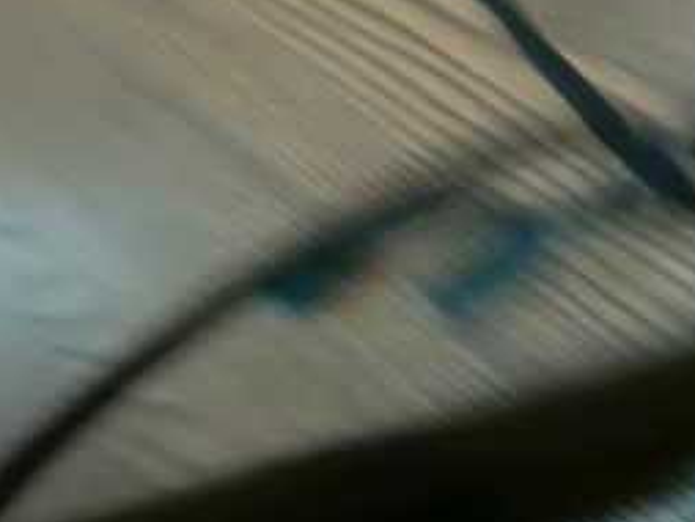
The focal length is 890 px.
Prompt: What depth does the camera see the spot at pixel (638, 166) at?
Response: Roughly 21.3 cm

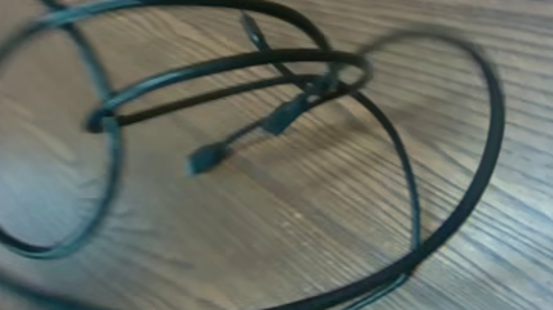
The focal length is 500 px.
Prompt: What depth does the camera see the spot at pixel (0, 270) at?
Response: Roughly 52.4 cm

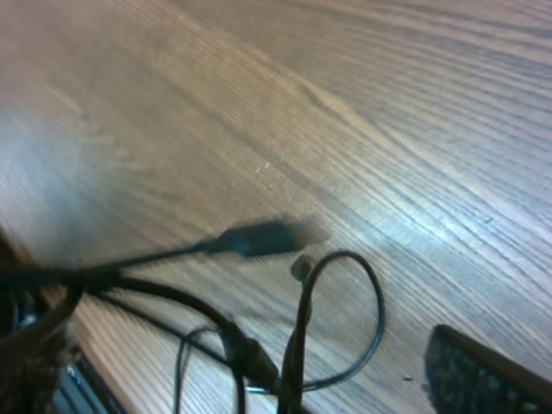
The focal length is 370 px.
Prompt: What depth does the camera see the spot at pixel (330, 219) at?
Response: Roughly 32.3 cm

